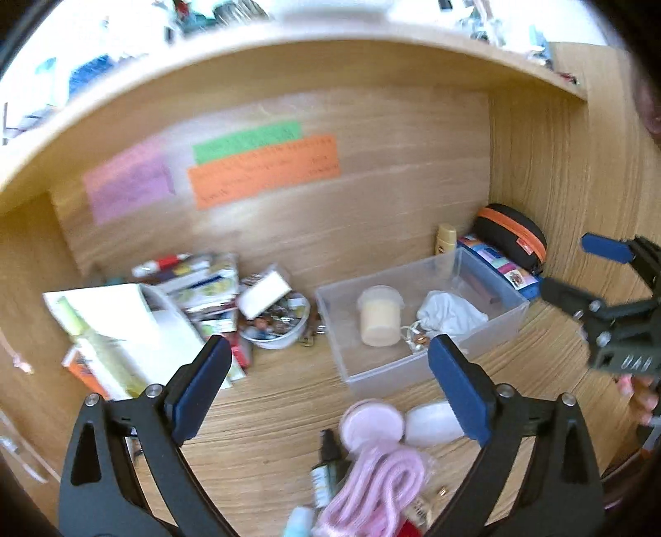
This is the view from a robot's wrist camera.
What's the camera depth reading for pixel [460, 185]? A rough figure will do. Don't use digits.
Forty-one centimetres

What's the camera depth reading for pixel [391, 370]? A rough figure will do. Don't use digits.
Twenty-four centimetres

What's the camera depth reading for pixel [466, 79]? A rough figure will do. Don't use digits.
Twenty-seven centimetres

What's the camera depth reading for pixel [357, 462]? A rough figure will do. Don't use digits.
Seventeen centimetres

